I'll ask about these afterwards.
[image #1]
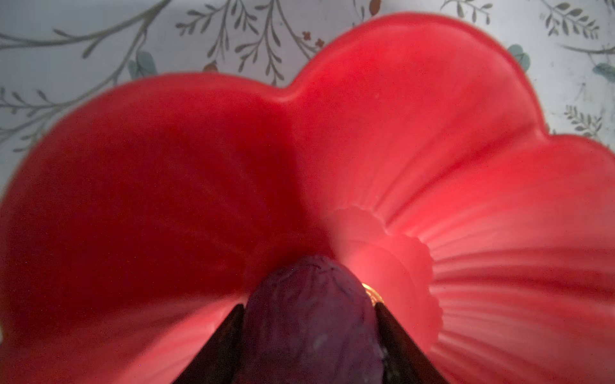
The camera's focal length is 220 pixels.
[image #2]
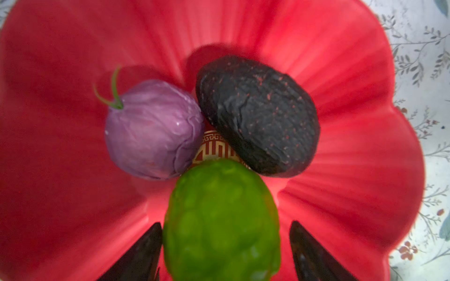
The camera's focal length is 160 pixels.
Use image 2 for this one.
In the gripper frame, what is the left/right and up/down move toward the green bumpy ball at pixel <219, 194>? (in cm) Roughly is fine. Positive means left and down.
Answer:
[0, -3]
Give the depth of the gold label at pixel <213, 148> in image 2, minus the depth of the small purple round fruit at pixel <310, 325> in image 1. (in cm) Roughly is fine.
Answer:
7
